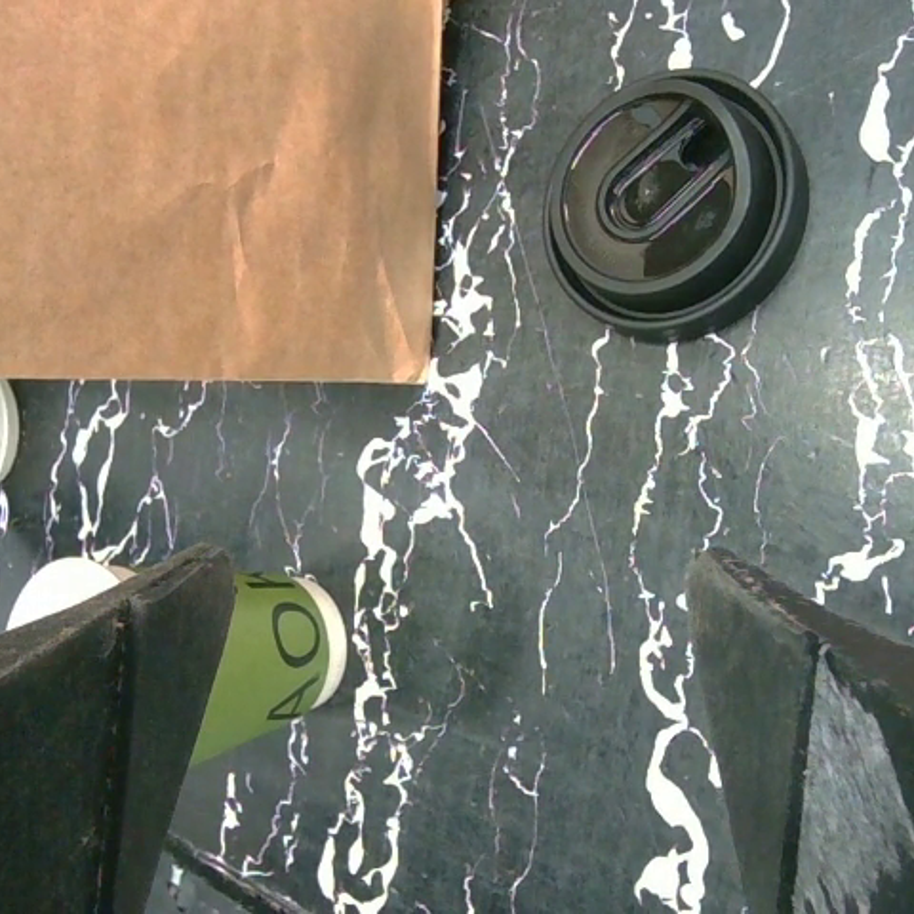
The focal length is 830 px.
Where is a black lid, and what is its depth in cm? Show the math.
Pixel: (676, 200)
Edges: (605, 100), (746, 311)
Size in the image = sqrt((746 - 605)**2 + (311 - 100)**2) = 254 px
True size ~ 8.5 cm
Distance from the camera = focal length * true size / size in the image = 830 * 8.5 / 254 = 27.8 cm
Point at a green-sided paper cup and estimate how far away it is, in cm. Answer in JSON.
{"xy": [284, 655], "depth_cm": 32.6}
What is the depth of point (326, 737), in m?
0.369
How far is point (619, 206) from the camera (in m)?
0.276
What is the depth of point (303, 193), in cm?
27.2
